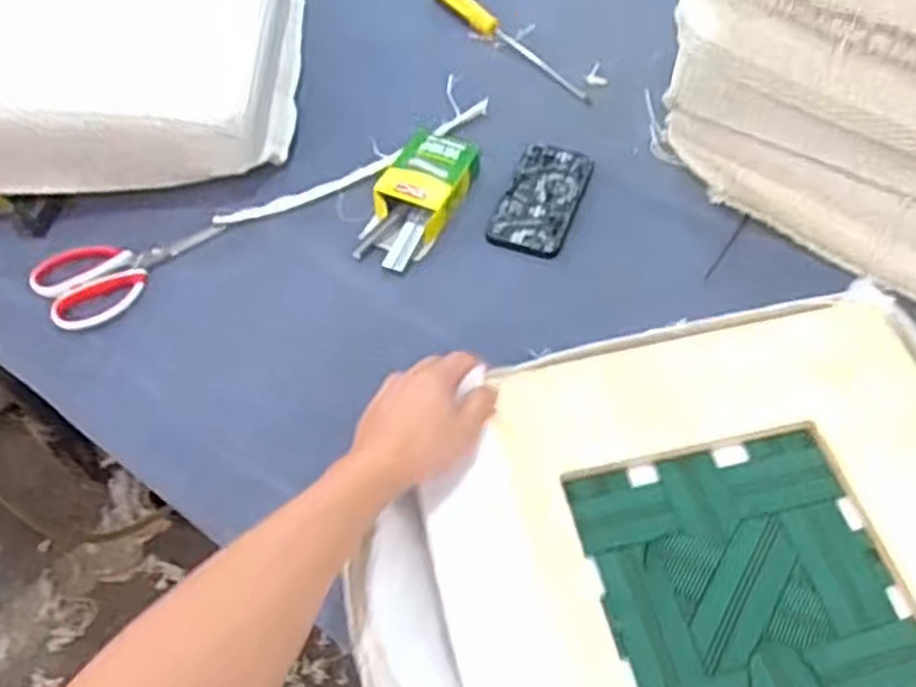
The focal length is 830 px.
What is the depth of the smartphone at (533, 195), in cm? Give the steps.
Edge pixels: (562, 147), (518, 252)
Real span across the view ≈ 12.4 cm
Span in pixels = √((562 - 518)² + (252 - 147)²) = 114 px
Depth = focal length · real span / span in pixels = 830 · 12.4 / 114 = 90.3 cm
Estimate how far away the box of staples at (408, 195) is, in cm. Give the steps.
Edge pixels: (465, 141), (383, 270)
Real span across the view ≈ 16.2 cm
Span in pixels = √((465 - 383)² + (270 - 141)²) = 153 px
Depth = focal length · real span / span in pixels = 830 · 16.2 / 153 = 87.9 cm
